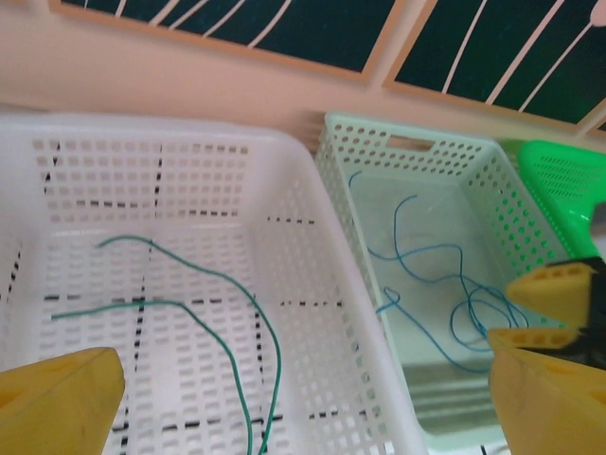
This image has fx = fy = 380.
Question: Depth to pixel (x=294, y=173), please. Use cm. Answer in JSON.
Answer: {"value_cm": 33.6}

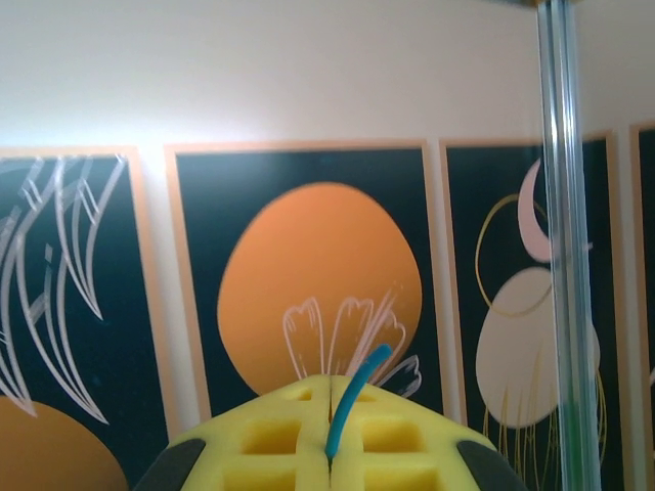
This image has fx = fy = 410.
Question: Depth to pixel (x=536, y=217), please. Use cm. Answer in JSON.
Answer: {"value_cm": 63.9}

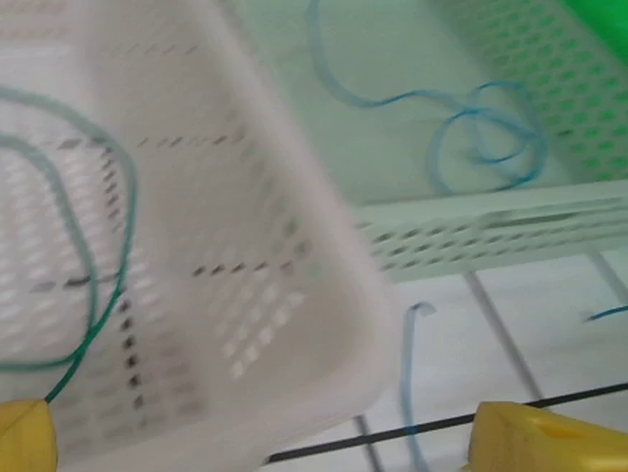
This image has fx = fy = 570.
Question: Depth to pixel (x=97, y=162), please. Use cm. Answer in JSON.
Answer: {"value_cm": 31.9}

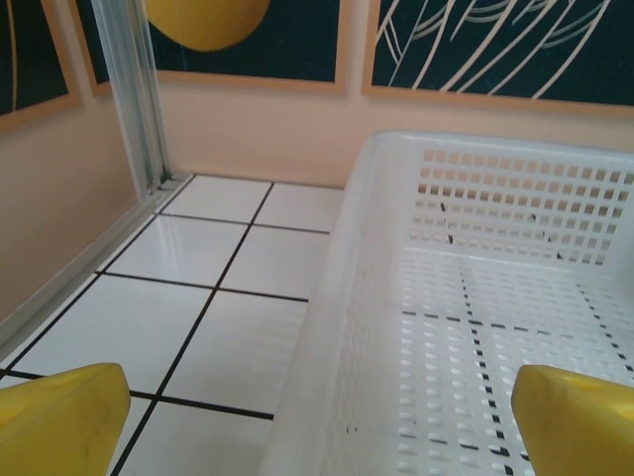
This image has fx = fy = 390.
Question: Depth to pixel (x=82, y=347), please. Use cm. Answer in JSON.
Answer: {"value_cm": 25.9}

